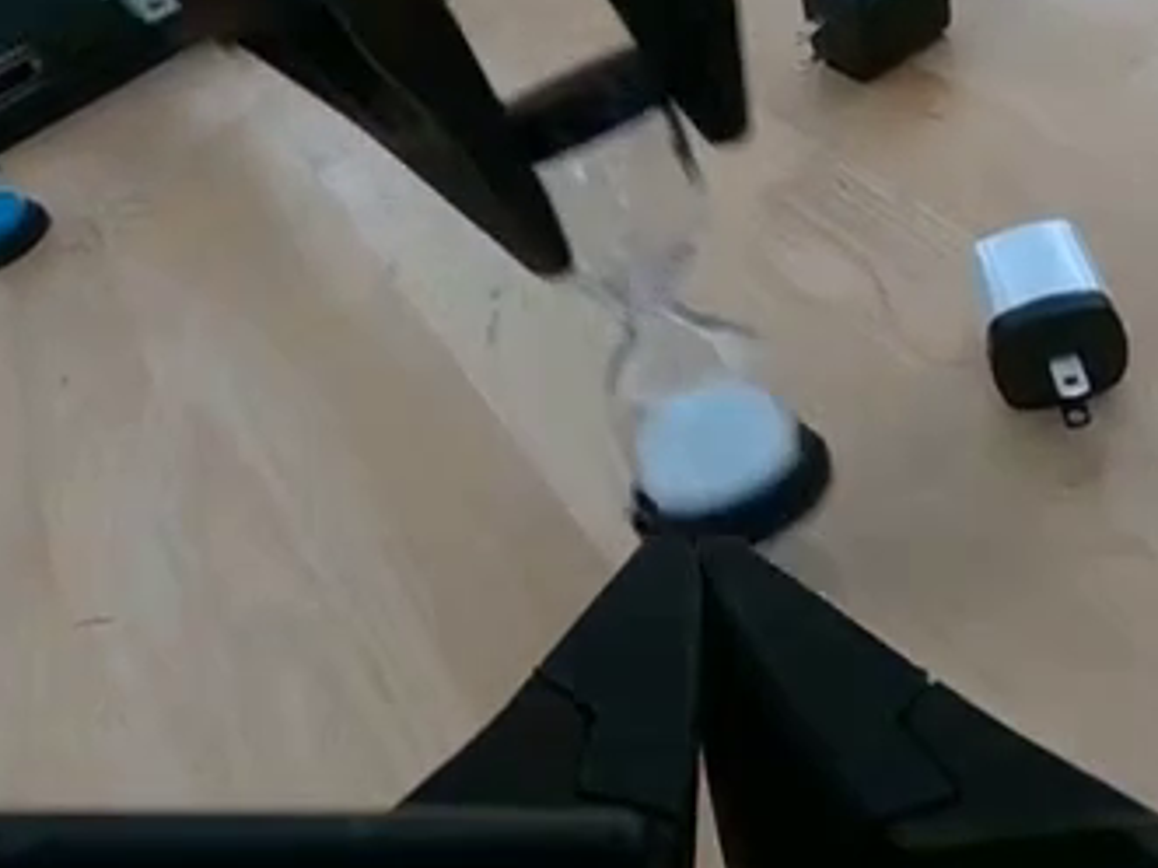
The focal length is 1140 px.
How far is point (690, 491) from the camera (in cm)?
23.8
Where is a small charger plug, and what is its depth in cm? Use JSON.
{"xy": [1051, 316], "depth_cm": 25.4}
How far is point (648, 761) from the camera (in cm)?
6.4
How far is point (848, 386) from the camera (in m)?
0.297
